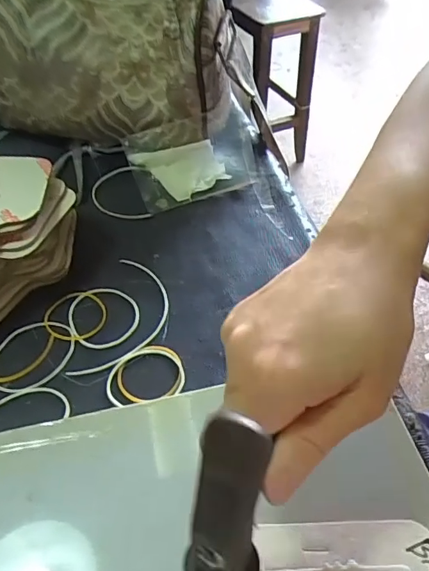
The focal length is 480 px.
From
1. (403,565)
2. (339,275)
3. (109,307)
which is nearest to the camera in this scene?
(339,275)

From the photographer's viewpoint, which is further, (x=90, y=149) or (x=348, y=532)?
(x=90, y=149)

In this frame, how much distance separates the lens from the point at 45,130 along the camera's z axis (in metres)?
0.479

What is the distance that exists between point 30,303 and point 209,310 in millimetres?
137

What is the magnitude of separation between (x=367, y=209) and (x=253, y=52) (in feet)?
4.995

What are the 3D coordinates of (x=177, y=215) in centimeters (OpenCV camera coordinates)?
(-3.2, -6.1, 43.4)

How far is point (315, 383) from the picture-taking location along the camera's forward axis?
0.576ft

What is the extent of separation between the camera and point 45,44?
42.9 cm

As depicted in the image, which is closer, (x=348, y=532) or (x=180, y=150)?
(x=348, y=532)

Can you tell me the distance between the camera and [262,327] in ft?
0.635

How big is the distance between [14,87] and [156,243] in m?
0.199

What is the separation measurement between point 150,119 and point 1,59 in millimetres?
136

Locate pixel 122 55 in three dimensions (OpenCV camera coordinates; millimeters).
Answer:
(-79, -198, 432)

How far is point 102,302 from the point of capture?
37.3 cm

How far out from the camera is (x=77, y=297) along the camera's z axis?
0.373 meters

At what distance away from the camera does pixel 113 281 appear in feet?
1.265

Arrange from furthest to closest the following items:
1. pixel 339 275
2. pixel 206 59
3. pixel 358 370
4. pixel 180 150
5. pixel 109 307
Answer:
pixel 180 150 > pixel 206 59 > pixel 109 307 > pixel 339 275 > pixel 358 370

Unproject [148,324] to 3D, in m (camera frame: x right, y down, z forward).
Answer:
(-0.048, 0.029, 0.356)

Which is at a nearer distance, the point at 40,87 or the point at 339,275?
the point at 339,275

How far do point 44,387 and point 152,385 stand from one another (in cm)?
7.2

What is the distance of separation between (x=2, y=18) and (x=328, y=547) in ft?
1.541

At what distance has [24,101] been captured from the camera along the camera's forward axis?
1.526 feet

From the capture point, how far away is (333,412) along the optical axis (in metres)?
0.180
